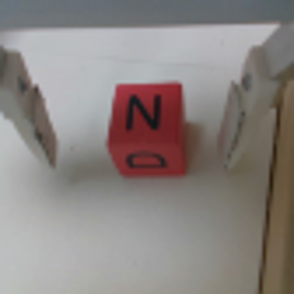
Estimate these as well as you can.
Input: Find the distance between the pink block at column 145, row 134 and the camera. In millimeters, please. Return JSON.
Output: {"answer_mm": 166}
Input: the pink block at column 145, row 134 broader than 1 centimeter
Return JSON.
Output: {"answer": true}
